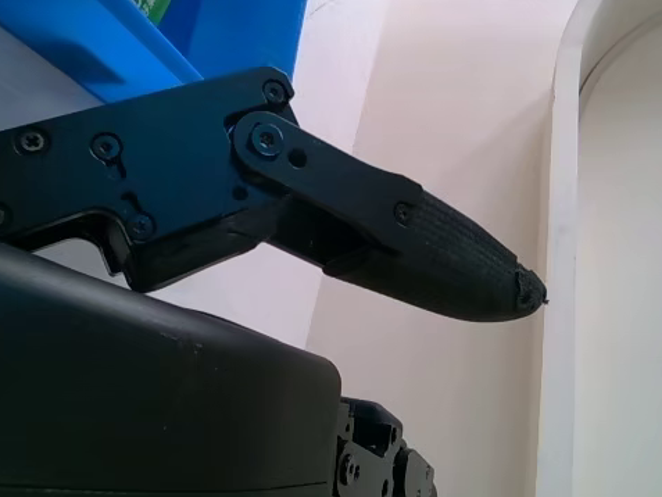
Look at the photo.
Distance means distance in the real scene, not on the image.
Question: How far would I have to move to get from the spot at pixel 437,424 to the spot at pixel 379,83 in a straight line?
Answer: Around 0.669 metres.

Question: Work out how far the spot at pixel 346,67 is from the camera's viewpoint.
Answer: Estimated at 0.654 metres.

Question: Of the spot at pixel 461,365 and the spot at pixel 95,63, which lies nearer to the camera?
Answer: The nearer one is the spot at pixel 95,63.

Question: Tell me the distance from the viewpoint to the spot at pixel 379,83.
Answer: Looks like 1.127 metres.

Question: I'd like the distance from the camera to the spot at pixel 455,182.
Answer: The depth is 1.015 metres.

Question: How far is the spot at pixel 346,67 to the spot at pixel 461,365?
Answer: About 0.521 metres.

